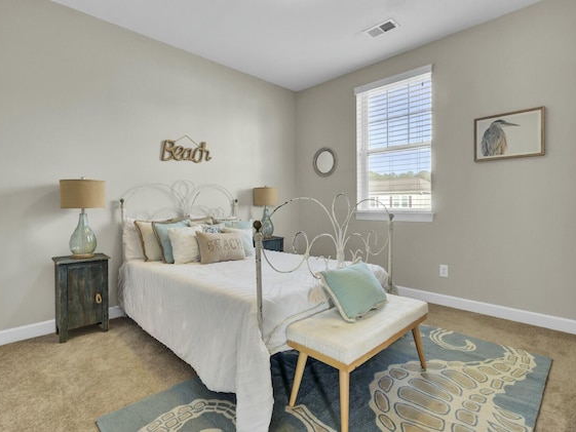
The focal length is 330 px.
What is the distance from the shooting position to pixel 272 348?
1.75m

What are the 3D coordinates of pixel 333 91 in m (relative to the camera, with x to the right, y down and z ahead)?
(0.60, -1.67, 4.42)

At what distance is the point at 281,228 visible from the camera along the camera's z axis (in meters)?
4.72

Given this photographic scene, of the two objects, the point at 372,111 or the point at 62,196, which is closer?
the point at 62,196

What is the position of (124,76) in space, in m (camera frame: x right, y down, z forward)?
(-1.60, -1.36, 3.18)

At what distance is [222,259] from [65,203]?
4.32 feet

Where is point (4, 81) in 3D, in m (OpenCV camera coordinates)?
(-2.24, -1.06, 2.55)

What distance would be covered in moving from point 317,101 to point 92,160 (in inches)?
116

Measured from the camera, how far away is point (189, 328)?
211cm

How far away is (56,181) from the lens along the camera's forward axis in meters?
2.79

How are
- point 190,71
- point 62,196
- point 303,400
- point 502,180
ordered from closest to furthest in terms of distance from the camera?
1. point 303,400
2. point 62,196
3. point 502,180
4. point 190,71

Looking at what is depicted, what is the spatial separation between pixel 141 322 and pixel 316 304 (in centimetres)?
161

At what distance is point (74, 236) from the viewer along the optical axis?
272 cm

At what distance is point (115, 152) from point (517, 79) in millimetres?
3755

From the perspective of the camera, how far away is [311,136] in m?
4.71

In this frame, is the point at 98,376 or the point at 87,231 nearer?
the point at 98,376

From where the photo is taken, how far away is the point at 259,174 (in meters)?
4.44

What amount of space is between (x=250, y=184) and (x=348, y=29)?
2094 millimetres

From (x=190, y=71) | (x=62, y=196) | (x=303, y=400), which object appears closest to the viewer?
(x=303, y=400)

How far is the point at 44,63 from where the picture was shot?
2.73 metres

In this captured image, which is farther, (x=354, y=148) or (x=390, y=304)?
(x=354, y=148)

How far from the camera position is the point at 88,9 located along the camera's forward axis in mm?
2875

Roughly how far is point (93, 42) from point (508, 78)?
12.4 feet
